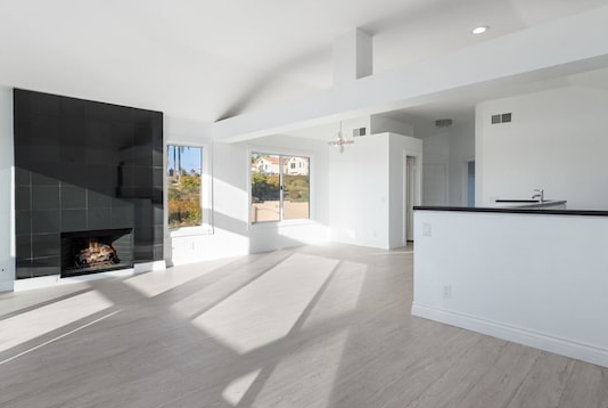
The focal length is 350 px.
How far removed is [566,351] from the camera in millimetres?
2683

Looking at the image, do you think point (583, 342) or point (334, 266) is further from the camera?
point (334, 266)

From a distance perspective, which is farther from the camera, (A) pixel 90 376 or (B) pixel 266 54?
(B) pixel 266 54

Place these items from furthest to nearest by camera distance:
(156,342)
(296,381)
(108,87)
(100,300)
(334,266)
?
(334,266) → (108,87) → (100,300) → (156,342) → (296,381)

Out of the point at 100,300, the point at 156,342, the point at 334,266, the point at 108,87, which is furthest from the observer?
the point at 334,266

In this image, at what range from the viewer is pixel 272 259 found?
21.3 feet

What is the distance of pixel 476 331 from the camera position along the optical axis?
10.3 feet

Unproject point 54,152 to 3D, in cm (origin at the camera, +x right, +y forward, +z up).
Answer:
(-332, 460, 69)

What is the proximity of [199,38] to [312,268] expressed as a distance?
364 centimetres

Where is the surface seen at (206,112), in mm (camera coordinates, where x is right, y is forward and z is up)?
(-1671, 5992, 1570)

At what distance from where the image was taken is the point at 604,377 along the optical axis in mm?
2379

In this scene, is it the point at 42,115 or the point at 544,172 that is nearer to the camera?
the point at 42,115

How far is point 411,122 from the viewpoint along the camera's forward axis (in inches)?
366

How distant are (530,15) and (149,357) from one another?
4739 millimetres

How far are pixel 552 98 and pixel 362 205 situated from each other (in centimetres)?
395

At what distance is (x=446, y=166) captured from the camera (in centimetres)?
1024

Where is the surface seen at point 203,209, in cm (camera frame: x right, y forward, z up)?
(-183, 636, -9)

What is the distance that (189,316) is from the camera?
351cm

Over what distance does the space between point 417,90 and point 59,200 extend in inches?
183

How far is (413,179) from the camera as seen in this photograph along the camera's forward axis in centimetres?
849

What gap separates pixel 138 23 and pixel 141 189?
8.38 feet

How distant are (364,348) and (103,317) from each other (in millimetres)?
2563

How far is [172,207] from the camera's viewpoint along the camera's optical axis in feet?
19.5
